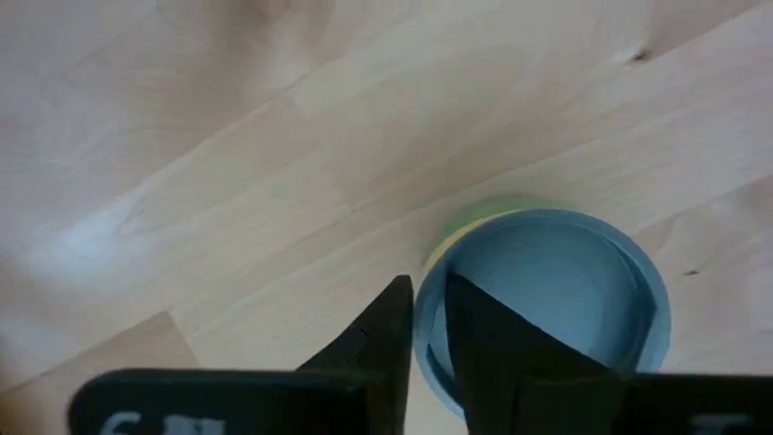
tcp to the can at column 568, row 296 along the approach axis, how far It's 1.2 cm.
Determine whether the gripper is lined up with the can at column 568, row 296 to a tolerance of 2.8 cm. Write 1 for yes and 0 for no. 0
